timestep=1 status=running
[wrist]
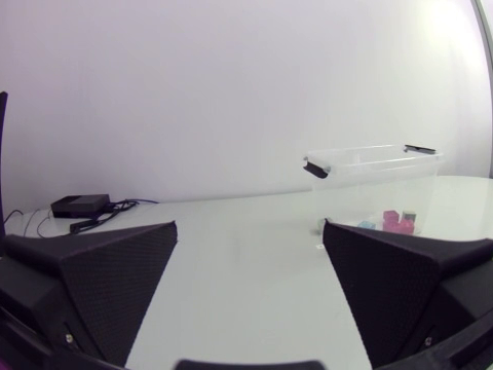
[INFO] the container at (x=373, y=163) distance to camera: 13.1 in
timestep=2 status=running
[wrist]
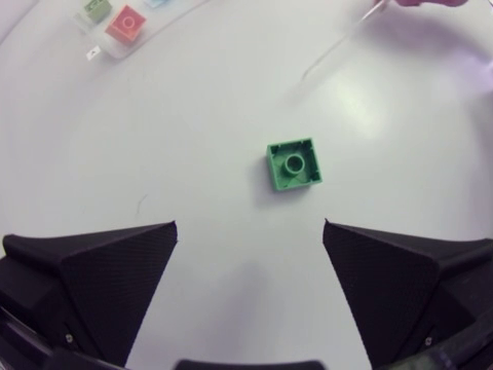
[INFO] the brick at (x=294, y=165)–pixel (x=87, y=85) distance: 8.7 in
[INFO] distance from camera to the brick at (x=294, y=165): 6.3 in
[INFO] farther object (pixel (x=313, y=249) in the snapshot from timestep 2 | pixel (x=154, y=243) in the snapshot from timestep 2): Pixel (x=313, y=249) in the snapshot from timestep 2
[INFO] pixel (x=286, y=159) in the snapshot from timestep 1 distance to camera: 30.8 in
